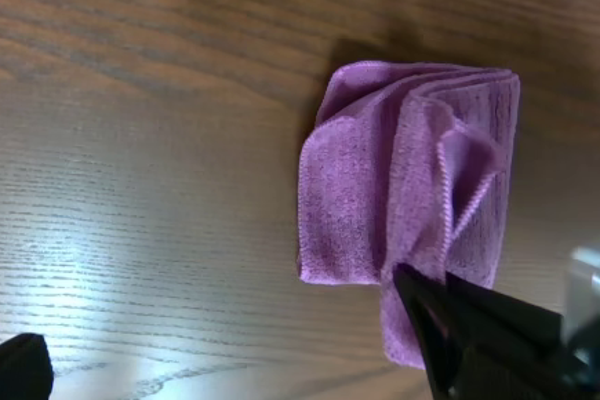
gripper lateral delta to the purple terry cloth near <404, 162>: 8 centimetres to the right
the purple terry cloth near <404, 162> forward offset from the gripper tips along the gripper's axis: 15 centimetres
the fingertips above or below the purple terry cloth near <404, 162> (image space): below
